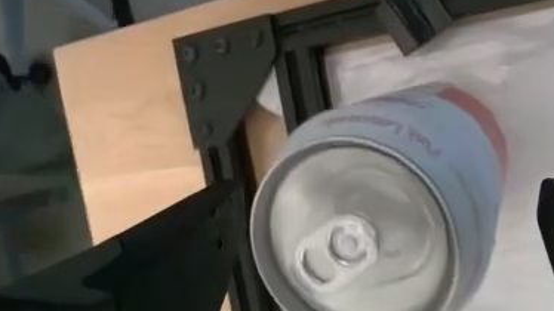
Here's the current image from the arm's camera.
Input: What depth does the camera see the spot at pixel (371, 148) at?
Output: 4.3 in.
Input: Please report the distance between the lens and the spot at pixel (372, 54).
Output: 9.1 in.
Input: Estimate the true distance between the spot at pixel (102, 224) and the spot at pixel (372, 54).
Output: 8.8 in.
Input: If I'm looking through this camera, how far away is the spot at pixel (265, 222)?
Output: 5.2 in.
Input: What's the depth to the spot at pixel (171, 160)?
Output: 12.0 in.
